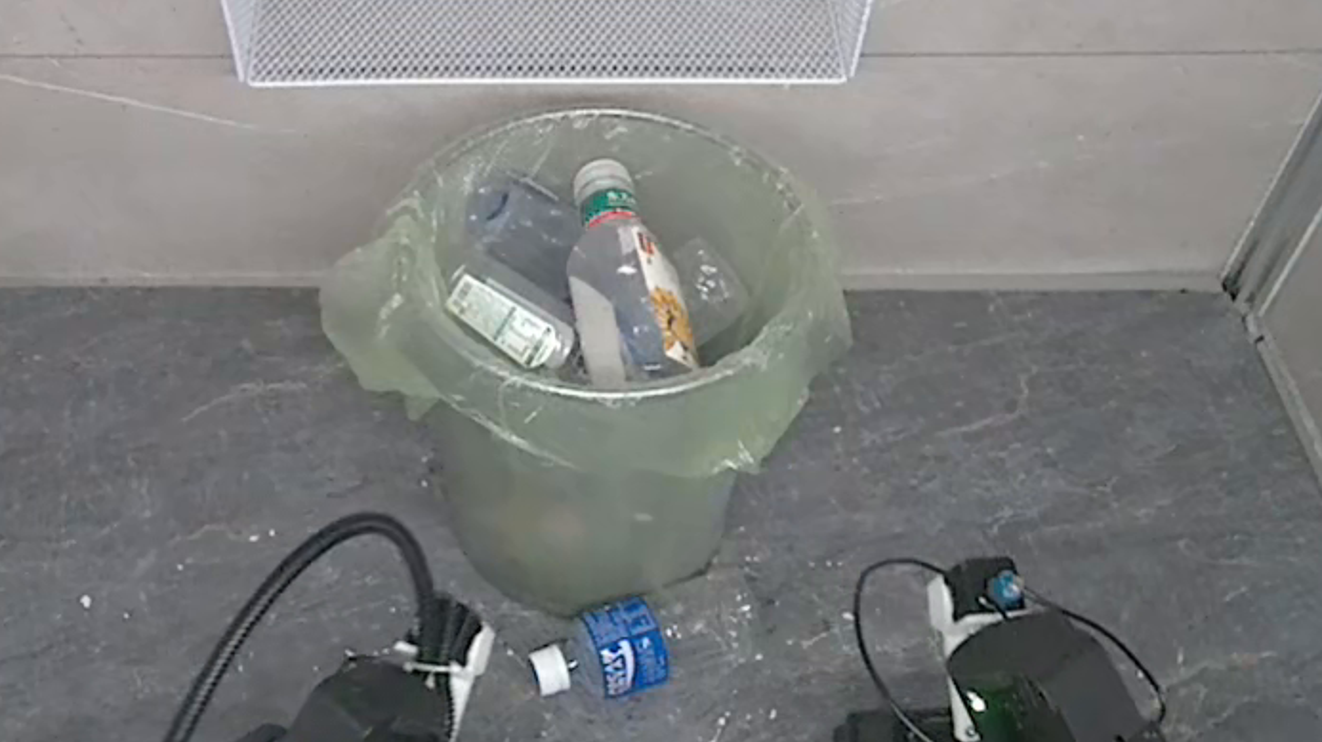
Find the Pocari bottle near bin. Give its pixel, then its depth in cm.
(626, 649), 93.8 cm
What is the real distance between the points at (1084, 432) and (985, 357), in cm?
10.4
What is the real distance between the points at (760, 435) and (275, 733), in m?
0.37
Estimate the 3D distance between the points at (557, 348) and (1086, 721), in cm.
41.5
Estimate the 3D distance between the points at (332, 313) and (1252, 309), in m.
0.87
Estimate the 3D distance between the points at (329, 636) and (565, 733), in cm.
18.7
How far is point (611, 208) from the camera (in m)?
0.93
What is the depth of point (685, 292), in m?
0.92
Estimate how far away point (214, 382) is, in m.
1.16
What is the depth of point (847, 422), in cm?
113.4
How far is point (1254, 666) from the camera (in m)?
1.00
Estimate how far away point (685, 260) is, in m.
0.94
